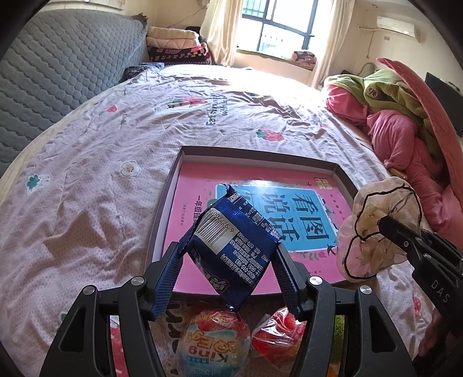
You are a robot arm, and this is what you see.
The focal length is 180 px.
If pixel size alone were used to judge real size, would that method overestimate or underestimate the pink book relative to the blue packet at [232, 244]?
underestimate
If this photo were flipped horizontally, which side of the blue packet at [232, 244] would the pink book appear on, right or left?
left
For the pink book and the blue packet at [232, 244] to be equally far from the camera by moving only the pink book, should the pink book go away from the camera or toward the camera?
toward the camera
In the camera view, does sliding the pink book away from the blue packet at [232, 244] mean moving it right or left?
right
